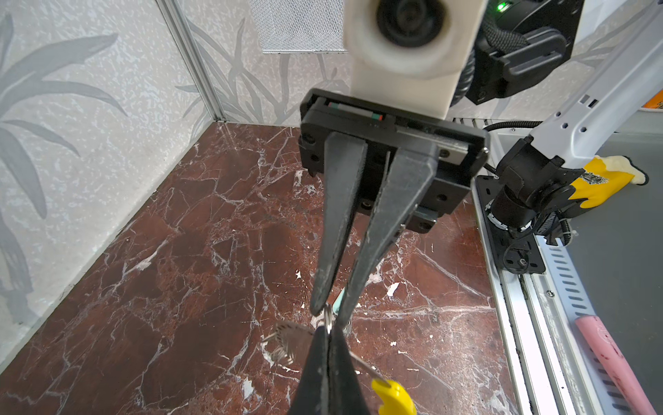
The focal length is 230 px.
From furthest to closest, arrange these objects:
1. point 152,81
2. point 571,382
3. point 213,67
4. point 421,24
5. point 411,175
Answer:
point 213,67
point 152,81
point 571,382
point 411,175
point 421,24

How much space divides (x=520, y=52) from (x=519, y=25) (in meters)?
0.018

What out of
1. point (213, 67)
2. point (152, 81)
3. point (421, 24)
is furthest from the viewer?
point (213, 67)

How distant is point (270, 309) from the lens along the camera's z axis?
369mm

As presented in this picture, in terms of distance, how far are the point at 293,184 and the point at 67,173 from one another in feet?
1.349

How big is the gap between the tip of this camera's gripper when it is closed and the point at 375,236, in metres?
0.044

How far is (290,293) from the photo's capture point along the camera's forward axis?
38.2cm

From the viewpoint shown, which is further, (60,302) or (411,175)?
(60,302)

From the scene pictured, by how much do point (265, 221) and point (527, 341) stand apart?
1.505 feet

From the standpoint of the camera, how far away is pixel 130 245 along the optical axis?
46.0cm

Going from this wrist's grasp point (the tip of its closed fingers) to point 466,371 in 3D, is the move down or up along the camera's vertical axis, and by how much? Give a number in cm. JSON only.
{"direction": "down", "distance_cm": 15.2}

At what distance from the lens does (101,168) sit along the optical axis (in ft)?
1.555

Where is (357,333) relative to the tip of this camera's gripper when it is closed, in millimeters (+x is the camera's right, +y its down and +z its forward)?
(40, 123, 246)

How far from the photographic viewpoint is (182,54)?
62.4 centimetres

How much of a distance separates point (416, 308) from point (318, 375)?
0.333 meters

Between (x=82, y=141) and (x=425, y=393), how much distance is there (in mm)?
698

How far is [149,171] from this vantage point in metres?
0.568

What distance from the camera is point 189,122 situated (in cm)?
67.2

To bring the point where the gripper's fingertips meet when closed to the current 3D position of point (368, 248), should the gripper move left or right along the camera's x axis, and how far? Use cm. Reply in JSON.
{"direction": "right", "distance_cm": 1.7}

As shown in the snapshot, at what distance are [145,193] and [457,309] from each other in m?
0.680

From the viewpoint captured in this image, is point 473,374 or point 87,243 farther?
point 87,243

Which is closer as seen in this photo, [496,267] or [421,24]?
[421,24]

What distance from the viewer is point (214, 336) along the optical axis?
0.350m

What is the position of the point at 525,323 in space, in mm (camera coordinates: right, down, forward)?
(281, 158, 335)

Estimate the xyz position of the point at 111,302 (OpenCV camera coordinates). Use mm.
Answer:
(-371, 152, 392)

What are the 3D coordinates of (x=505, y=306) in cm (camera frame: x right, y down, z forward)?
(26.3, 14.0, 34.9)

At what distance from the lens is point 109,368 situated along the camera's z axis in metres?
0.333
